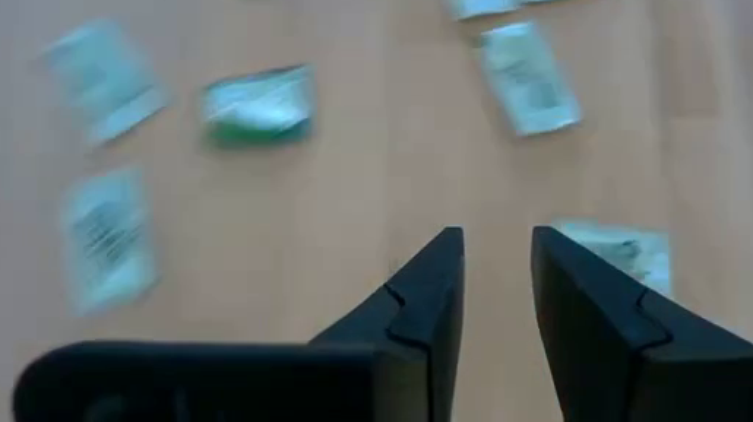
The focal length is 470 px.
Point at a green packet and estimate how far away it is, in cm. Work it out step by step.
Location: (256, 105)
Edges: (203, 115), (312, 100)
Apparent span = √((312 - 203)² + (115 - 100)²) = 110 px
True span ≈ 5.5 cm
Distance = focal length × true span / apparent span = 470 × 5.5 / 110 = 23.5 cm
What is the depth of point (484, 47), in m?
0.249
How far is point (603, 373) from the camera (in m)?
0.066
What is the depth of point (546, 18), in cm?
25.5
